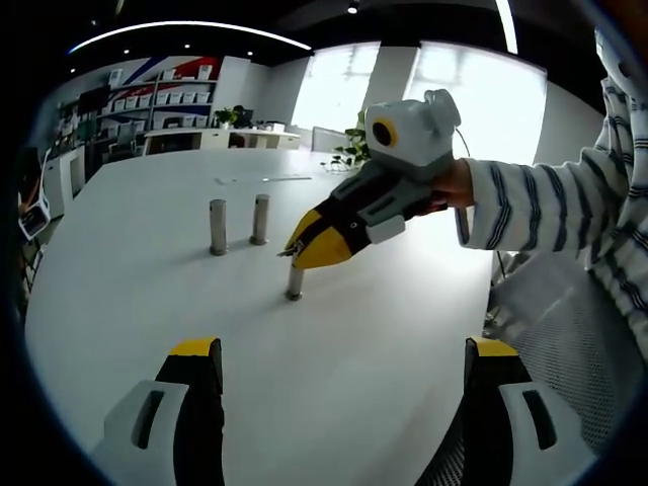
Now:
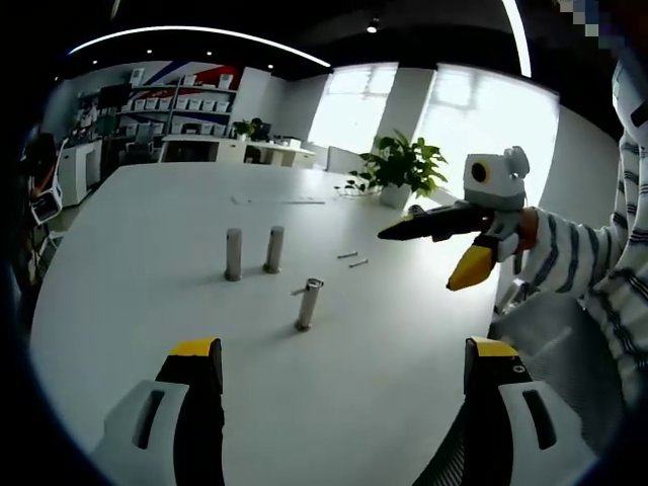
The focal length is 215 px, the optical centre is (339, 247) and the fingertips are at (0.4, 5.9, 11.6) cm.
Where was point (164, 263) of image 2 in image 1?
[149, 246]
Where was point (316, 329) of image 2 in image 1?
[307, 297]
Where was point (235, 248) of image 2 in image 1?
[219, 220]
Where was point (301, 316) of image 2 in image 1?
[291, 285]
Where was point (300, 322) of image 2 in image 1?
[290, 291]
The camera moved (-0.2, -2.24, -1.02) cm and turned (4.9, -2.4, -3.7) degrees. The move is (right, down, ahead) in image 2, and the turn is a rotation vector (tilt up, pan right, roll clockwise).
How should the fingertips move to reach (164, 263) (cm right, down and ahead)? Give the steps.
Same point in image 1: (149, 246)
Lens distortion: too large to triangulate
Depth ≈ 22.1 cm
Right of the camera ≈ -24.0 cm
Down from the camera ≈ 2.2 cm
Offset = (right, down, depth) - fingertips = (-24.0, 2.2, 22.1) - (0.4, 5.9, 11.6) = (-24.4, -3.7, 10.5) cm
Between the fingers? no
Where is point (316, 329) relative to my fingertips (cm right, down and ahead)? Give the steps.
Same point in image 1: (307, 297)
Lens distortion: too large to triangulate
Depth ≈ 22.7 cm
Right of the camera ≈ -2.6 cm
Down from the camera ≈ 9.2 cm
Offset = (right, down, depth) - fingertips = (-2.6, 9.2, 22.7) - (0.4, 5.9, 11.6) = (-3.0, 3.3, 11.1) cm
Between the fingers? no
